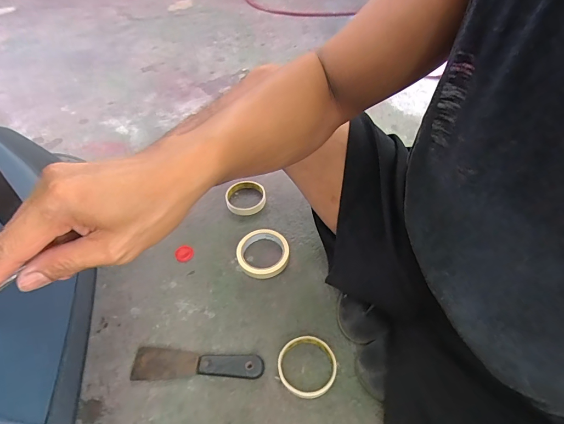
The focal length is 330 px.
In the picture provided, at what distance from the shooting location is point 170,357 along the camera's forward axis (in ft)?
1.68

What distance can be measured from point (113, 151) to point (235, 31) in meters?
0.71

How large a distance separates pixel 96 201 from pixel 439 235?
0.979ft

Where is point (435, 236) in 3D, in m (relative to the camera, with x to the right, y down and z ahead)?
(0.154, 0.024, 0.331)

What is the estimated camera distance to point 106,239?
22.6 centimetres

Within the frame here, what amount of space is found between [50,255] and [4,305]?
0.06 m

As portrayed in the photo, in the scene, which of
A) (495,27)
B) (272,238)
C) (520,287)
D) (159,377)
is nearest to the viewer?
(495,27)

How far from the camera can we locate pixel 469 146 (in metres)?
0.27

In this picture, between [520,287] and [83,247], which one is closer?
[83,247]

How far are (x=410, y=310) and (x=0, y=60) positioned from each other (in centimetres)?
147.9

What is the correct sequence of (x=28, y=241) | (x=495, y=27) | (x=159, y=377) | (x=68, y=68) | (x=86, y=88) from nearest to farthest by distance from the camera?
1. (x=28, y=241)
2. (x=495, y=27)
3. (x=159, y=377)
4. (x=86, y=88)
5. (x=68, y=68)

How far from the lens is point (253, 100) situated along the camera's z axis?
0.31 meters

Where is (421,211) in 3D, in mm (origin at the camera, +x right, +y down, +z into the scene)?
(145, 0, 343)

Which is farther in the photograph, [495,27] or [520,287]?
[520,287]

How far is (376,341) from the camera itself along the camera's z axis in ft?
1.67

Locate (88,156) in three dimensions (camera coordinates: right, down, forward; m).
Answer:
(-0.483, -0.137, 0.821)

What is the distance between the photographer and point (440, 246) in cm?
32.8

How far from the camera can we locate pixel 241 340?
1.737 ft

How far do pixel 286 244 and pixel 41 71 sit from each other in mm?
1059

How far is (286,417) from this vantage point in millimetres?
461

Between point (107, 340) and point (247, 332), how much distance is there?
0.758 ft

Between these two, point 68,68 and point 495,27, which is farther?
point 68,68

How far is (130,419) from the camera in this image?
1.525ft
